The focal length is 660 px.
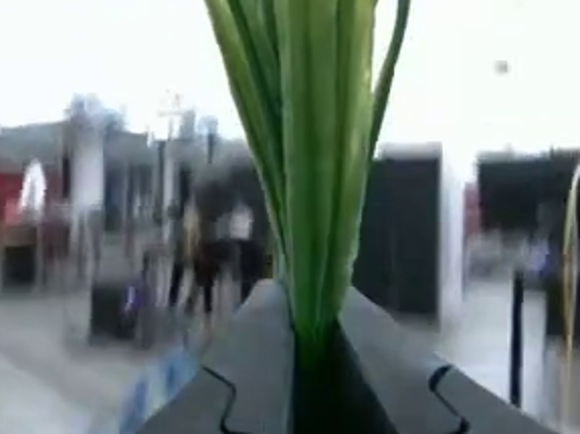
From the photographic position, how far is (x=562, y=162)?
9.416ft

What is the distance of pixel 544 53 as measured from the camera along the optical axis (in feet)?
12.169

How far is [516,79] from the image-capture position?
3.741m

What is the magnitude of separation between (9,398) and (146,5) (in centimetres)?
287.2

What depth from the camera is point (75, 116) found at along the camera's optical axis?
15.378ft

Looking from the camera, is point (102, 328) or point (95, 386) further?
point (102, 328)

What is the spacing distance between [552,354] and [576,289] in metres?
0.395

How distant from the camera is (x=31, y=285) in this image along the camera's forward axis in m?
4.707

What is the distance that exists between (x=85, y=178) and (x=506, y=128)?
112.86 inches

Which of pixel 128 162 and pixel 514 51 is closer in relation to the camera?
pixel 514 51

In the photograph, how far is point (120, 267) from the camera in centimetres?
473.6

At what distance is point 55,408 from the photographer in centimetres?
379.6

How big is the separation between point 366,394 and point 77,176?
15.998 feet

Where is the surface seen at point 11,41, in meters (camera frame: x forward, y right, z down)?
(4.452, -1.971, -1.240)

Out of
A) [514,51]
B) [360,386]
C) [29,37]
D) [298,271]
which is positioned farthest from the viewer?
[29,37]

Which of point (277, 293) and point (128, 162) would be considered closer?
point (277, 293)

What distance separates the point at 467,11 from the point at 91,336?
11.042ft

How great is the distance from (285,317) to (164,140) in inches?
186.49

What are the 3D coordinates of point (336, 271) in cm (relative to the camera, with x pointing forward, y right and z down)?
(9.5, 0.6, 0.8)

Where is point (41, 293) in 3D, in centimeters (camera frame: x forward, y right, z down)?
(472.3, -184.3, 56.8)

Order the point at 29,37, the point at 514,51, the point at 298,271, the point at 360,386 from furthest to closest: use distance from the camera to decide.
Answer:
the point at 29,37
the point at 514,51
the point at 298,271
the point at 360,386

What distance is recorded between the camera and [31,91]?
179.49 inches

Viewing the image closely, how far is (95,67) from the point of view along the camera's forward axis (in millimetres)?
4699
